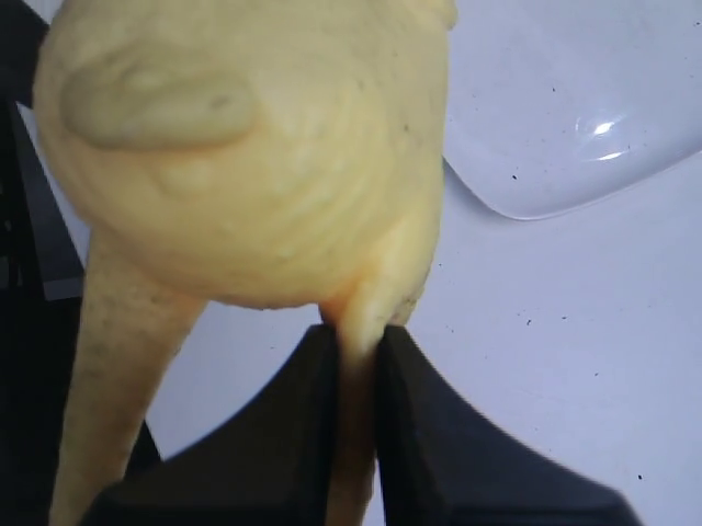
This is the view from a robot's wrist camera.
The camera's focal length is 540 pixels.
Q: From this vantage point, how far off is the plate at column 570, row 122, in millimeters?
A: Roughly 367 mm from the viewpoint.
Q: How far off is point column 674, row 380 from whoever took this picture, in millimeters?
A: Somewhere near 335 mm.
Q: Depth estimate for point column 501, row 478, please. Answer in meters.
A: The depth is 0.060 m.
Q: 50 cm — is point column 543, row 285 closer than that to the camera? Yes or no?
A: yes
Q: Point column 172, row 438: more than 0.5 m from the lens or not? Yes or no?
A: no
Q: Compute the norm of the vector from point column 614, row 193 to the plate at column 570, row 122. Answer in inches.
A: About 2.2 in.
